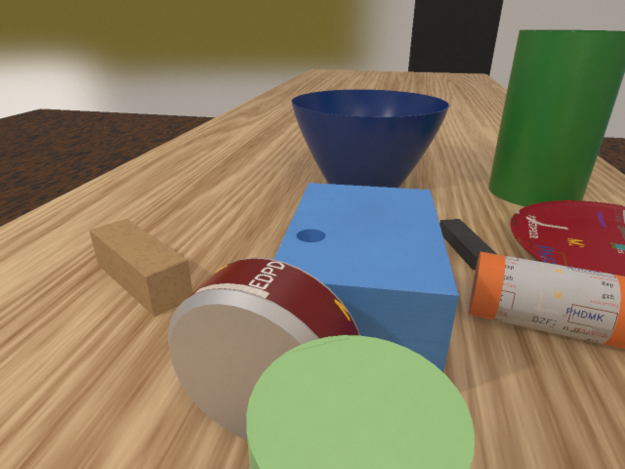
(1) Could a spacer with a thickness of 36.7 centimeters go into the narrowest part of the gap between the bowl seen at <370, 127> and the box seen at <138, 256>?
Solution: no
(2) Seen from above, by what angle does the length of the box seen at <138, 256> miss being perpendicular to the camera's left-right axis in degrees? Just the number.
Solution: 46
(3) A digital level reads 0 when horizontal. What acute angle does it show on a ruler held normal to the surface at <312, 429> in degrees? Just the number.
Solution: 90
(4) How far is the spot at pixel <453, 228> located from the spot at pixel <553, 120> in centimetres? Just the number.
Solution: 15.2
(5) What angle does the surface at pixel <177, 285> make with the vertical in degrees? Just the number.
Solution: 0
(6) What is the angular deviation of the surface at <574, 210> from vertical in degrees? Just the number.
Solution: 66
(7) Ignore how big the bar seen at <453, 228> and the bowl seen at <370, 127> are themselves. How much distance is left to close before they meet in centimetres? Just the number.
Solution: 9.0
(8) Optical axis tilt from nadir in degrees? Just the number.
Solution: 63
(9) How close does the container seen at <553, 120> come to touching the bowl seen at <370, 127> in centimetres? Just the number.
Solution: 5.8
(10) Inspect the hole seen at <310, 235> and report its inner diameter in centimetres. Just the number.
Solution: 1.7
